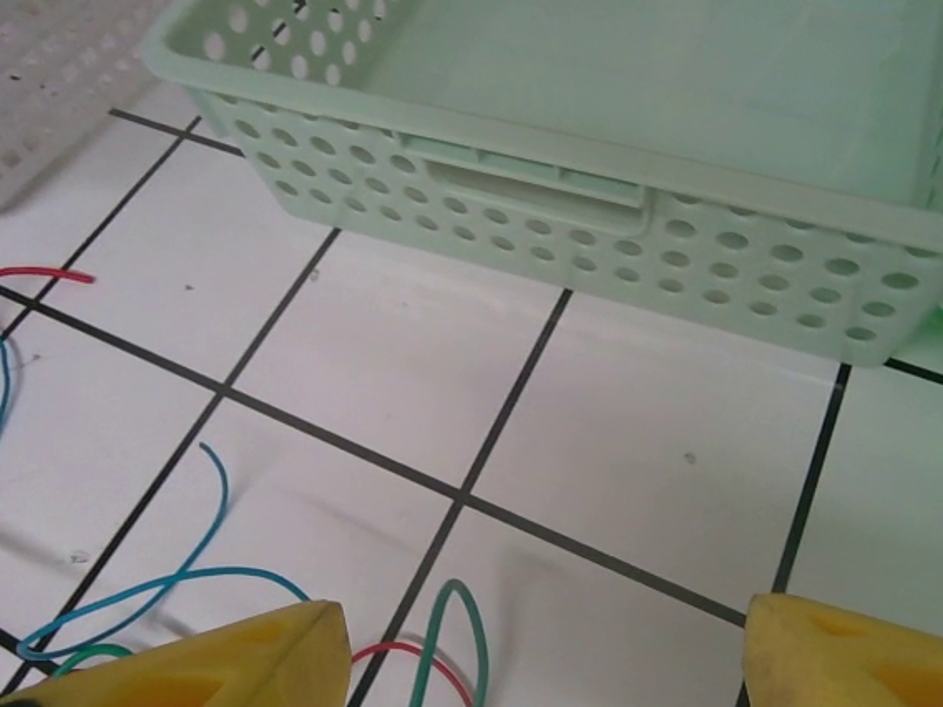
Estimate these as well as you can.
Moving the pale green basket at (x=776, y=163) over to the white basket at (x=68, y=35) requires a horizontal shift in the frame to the left.
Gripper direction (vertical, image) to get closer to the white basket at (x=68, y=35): up.
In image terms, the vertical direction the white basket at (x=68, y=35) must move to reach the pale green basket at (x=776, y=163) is down.
